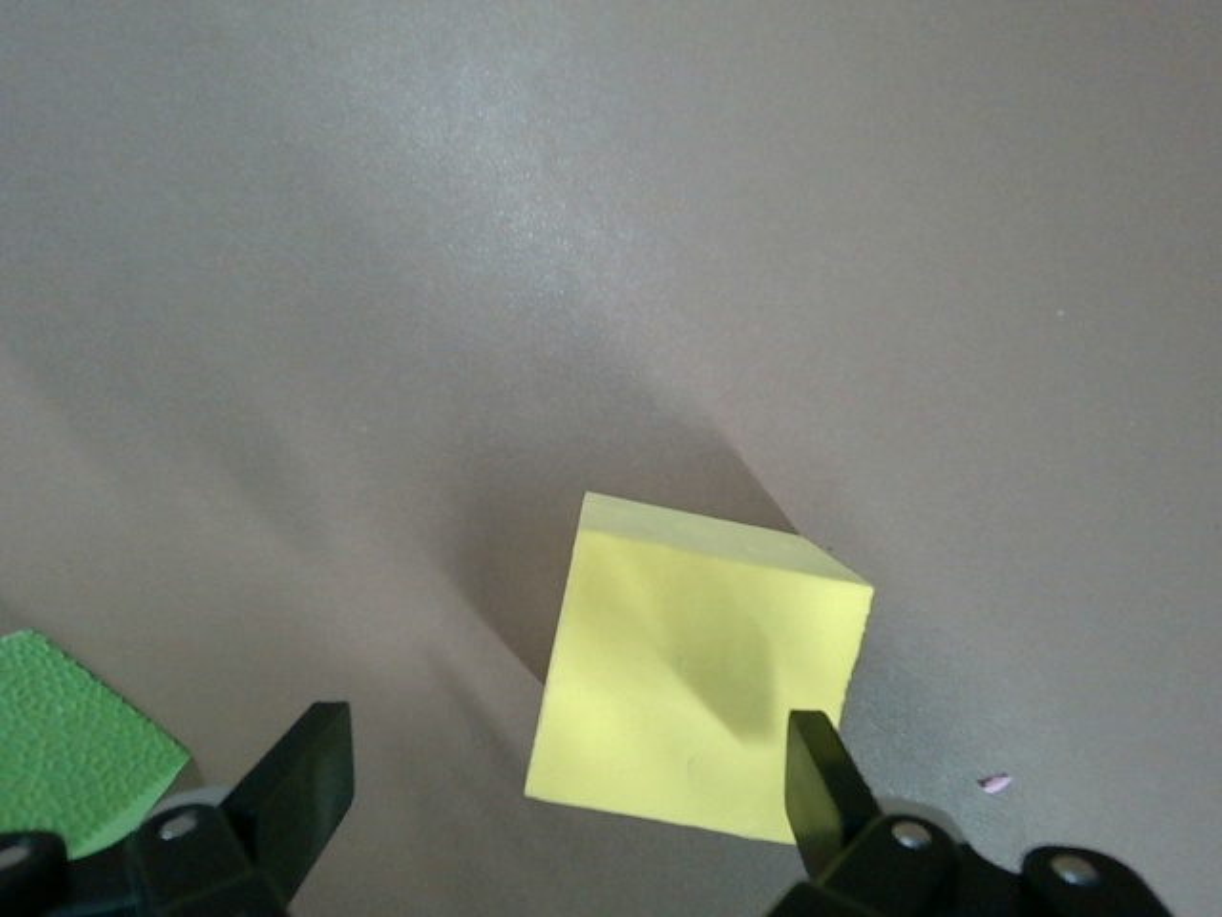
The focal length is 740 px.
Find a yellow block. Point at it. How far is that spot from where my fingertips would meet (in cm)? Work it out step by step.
Where the fingertips would meet: pixel (570, 746), depth ≈ 16.4 cm
Yellow block: pixel (707, 629), depth ≈ 15.5 cm
Ahead = object depth − fingertip depth = 15.5 − 16.4 = -0.9 cm
Right of the fingertips ≈ 2.9 cm
Down from the fingertips ≈ -2.8 cm
Total distance = √(ahead² + right² + down²) = √((-0.9)² + 2.9² + (-2.8)²) = 4.1 cm
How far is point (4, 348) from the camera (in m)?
0.208
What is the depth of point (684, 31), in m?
0.201
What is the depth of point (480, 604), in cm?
21.5
